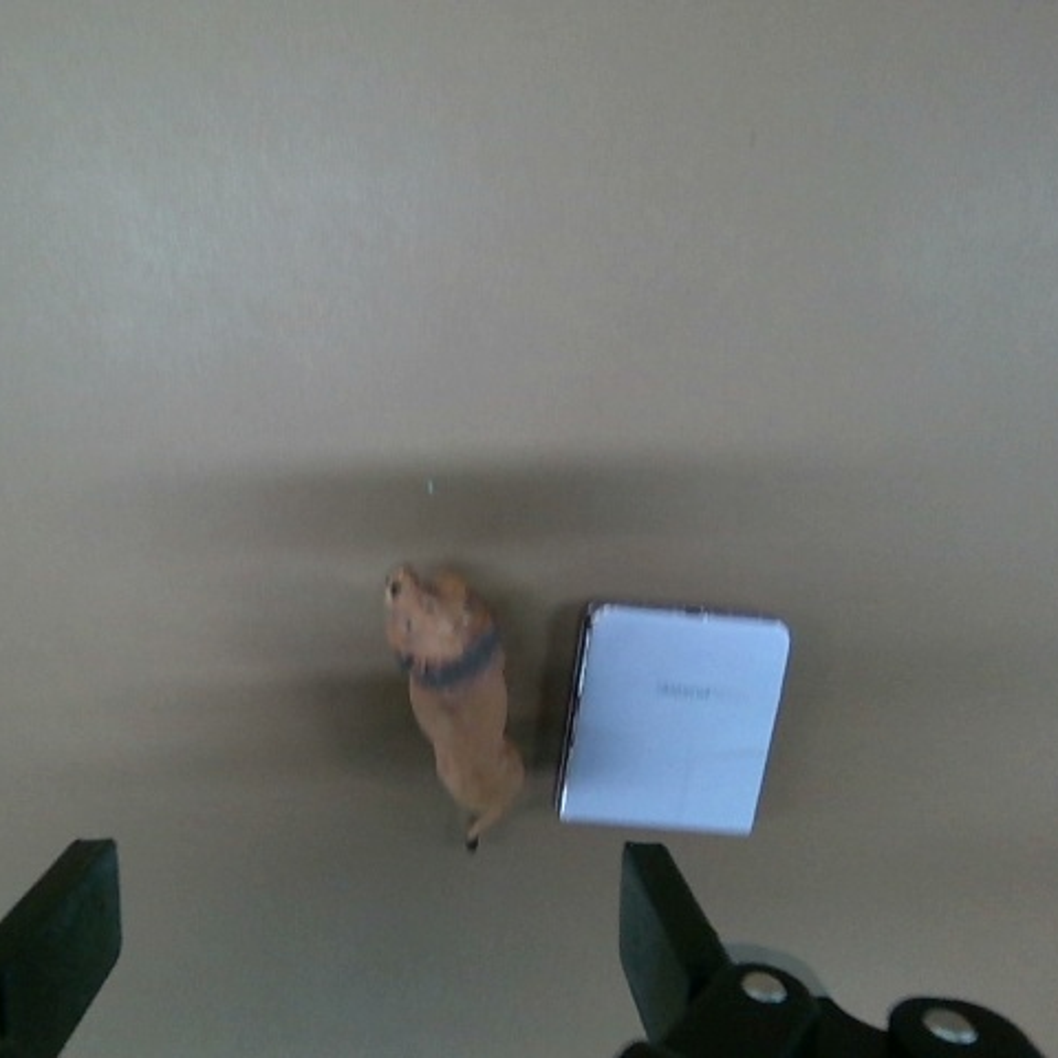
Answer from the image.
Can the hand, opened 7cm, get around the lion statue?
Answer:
yes
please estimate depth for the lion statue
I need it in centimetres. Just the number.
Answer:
26.7
